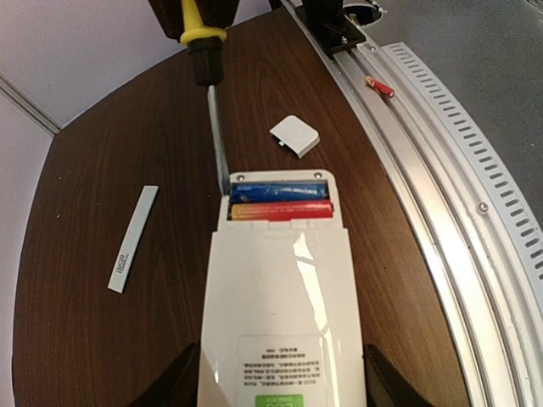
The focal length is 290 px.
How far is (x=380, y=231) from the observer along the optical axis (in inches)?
9.99

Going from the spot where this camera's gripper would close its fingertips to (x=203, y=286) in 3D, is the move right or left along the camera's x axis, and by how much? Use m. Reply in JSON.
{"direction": "left", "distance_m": 0.081}

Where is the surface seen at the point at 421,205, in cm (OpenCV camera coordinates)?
(13.6, -0.6, 25.2)

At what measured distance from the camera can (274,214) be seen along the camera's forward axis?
120mm

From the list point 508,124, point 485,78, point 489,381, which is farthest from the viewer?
point 485,78

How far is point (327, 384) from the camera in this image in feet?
0.252

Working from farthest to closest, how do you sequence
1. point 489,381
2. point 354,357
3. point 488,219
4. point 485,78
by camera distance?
point 485,78, point 488,219, point 489,381, point 354,357

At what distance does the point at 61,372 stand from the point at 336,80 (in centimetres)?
57.9

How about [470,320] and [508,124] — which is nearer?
[470,320]

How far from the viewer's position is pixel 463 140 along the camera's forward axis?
0.857 feet

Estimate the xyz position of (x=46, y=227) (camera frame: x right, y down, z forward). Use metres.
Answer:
(-0.466, 0.031, 0.440)

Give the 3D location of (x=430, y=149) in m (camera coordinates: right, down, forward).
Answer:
(0.160, -0.066, 0.270)

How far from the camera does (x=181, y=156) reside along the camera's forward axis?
0.380 m

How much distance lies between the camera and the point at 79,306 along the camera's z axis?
1.075ft

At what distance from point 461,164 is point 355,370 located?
25.7cm

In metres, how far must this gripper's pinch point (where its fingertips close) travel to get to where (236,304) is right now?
0.026

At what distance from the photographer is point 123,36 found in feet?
1.689

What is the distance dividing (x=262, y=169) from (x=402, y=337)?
0.751ft

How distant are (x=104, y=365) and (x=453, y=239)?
415mm

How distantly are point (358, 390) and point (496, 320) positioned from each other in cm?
19.8

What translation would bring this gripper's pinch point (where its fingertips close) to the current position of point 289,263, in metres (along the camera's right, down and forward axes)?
(0.003, -0.034, 0.010)

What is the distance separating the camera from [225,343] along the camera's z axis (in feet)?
0.284

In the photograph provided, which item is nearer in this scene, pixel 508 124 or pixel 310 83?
pixel 508 124

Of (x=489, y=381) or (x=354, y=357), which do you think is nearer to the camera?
(x=354, y=357)

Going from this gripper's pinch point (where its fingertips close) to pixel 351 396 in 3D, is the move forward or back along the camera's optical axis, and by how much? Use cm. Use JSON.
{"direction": "back", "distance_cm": 1.9}

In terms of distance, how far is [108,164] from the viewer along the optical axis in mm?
442

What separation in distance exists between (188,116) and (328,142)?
0.234m
